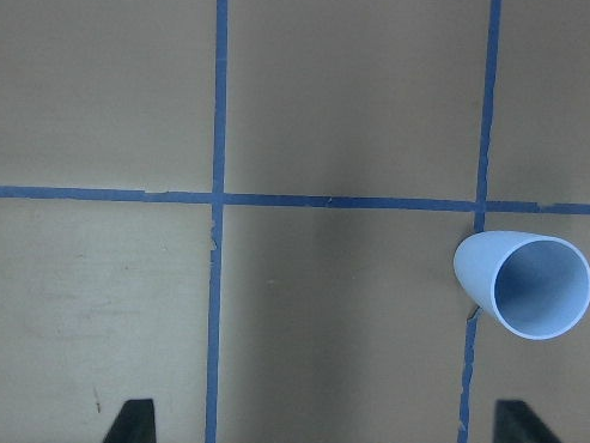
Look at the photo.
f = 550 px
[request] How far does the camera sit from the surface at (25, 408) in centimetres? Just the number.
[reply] 49.4
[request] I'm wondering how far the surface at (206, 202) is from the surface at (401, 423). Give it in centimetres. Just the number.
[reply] 27.7
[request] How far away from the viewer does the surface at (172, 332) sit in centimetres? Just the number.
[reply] 49.9
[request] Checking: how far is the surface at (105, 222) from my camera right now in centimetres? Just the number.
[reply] 48.1
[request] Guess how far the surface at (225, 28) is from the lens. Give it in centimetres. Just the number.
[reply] 47.2
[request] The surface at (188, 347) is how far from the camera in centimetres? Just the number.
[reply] 50.2
